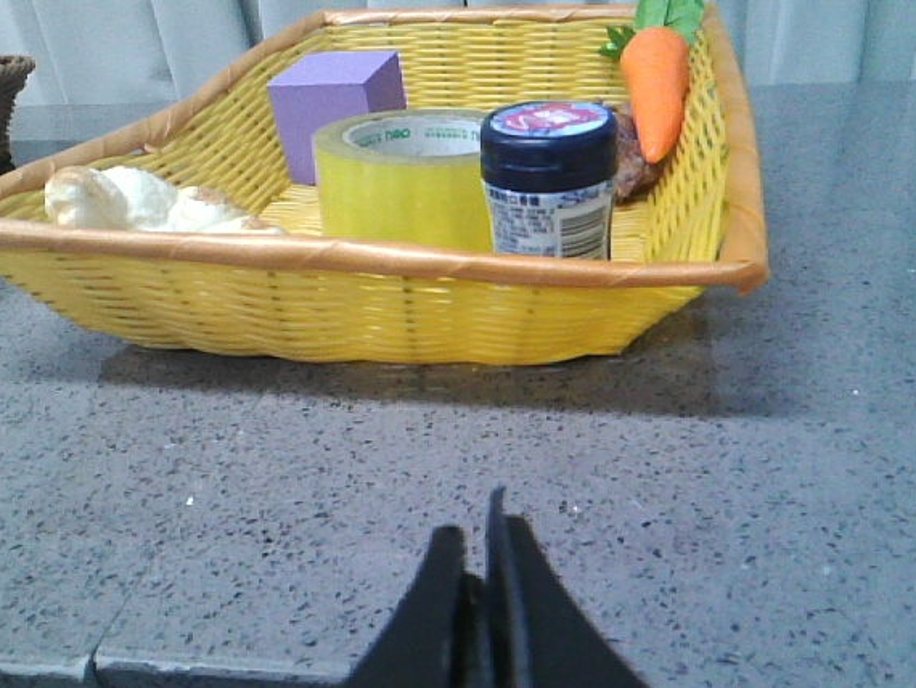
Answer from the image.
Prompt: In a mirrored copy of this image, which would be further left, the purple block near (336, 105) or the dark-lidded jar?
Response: The dark-lidded jar.

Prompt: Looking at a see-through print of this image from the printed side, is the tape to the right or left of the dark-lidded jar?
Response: Left.

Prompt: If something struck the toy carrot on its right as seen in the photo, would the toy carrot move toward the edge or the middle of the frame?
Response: The middle.

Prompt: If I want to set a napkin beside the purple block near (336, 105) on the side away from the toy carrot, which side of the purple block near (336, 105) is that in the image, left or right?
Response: Left.

